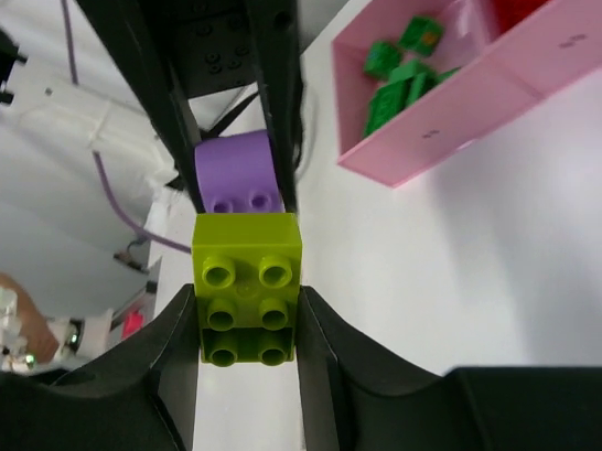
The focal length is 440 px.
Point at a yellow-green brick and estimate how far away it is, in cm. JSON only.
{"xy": [247, 289], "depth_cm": 12.7}
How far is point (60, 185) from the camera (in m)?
1.255
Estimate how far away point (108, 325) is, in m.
1.162
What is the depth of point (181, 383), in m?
0.095
